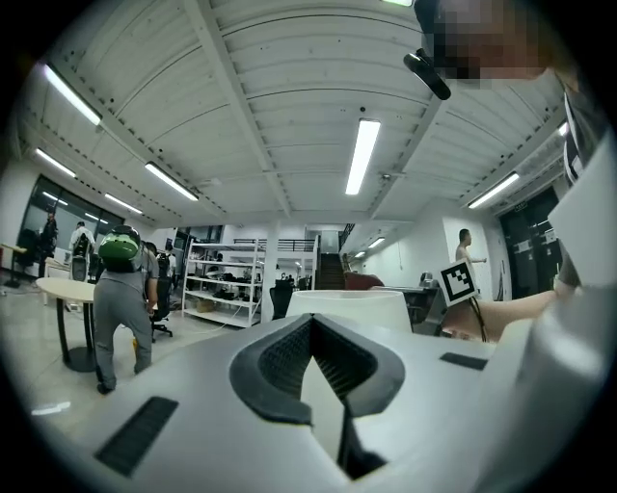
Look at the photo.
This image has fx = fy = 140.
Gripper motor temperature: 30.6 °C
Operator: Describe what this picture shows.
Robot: A fisheye view from a gripper shows a large workshop-like room with several people, a round table, white shelves and long ceiling lights.
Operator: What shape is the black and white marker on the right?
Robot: The marker is square.
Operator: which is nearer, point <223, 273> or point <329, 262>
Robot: point <223, 273>
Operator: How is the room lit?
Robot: Brightly, by ceiling strip lights
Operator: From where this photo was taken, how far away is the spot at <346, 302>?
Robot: approx. 0.13 m
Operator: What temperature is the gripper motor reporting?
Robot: The gripper motor is reporting 30.6 °C.
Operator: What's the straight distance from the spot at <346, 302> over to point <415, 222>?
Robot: approx. 4.11 m
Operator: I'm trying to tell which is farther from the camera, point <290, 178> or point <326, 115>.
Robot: point <290, 178>
